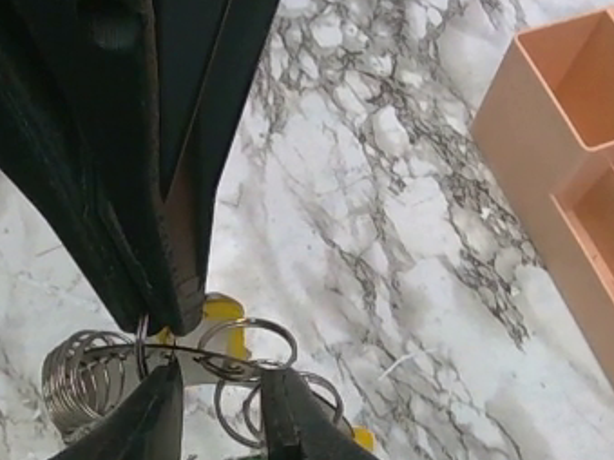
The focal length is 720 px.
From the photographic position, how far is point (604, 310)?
41.0 centimetres

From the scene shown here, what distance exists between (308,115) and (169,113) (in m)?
0.37

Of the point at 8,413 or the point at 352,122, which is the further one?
the point at 352,122

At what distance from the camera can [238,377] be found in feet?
0.54

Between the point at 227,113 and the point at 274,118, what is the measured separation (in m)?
0.34

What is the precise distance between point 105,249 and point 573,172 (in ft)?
1.10

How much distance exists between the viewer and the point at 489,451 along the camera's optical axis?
0.40 metres

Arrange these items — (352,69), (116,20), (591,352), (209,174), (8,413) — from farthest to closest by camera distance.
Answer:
(352,69) > (591,352) > (8,413) > (209,174) > (116,20)

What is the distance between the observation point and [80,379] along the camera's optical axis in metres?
0.17

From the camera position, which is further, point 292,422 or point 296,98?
point 296,98

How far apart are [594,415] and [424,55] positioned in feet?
0.88

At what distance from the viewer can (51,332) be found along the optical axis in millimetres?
405

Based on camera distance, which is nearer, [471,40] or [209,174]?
[209,174]

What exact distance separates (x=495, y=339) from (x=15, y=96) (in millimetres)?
371

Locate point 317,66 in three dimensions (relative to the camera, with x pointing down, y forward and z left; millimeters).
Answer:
(-114, 513, -7)

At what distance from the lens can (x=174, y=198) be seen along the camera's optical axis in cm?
13.1

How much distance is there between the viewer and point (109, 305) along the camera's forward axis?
14.0cm

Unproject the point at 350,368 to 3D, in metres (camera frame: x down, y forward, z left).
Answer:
(0.081, 0.412, -0.025)

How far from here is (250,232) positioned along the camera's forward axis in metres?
0.45

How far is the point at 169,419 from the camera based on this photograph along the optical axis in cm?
12.1

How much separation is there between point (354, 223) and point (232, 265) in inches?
3.22

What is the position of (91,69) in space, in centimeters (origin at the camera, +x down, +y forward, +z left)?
(-2.2, 9.7, 2.9)

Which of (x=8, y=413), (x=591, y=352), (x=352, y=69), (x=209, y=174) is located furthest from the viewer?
(x=352, y=69)
